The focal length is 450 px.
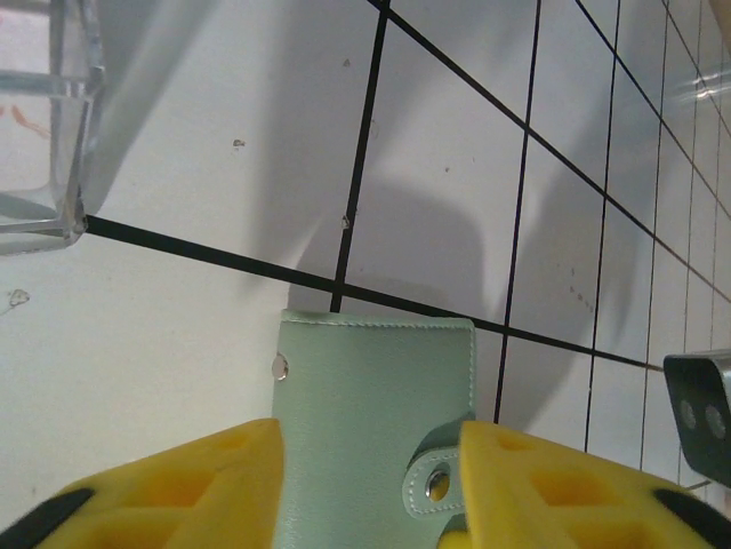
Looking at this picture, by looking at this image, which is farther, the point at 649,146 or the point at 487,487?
the point at 649,146

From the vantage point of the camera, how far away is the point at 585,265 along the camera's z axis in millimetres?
265

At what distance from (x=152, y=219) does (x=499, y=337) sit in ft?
0.506

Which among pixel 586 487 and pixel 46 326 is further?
pixel 46 326

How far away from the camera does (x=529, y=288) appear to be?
8.73 inches

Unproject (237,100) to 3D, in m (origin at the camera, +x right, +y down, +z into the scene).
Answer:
(-0.034, -0.048, 0.121)

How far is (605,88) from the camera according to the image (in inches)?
11.38

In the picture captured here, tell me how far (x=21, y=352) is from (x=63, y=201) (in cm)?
3.2

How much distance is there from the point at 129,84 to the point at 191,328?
0.059 meters

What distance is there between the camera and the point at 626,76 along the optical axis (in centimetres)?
31.4

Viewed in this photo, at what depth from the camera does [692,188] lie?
42.9 centimetres

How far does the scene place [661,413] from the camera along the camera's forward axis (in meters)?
0.358

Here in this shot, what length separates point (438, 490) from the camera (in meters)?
0.140

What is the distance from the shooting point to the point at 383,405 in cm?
12.9

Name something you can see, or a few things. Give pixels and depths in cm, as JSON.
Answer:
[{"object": "white gridded table", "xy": [171, 343], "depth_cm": 10.9}]

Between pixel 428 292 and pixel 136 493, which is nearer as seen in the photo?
pixel 136 493

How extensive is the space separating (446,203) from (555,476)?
12.5 centimetres

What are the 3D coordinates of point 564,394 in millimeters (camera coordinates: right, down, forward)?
(110, 64, 246)
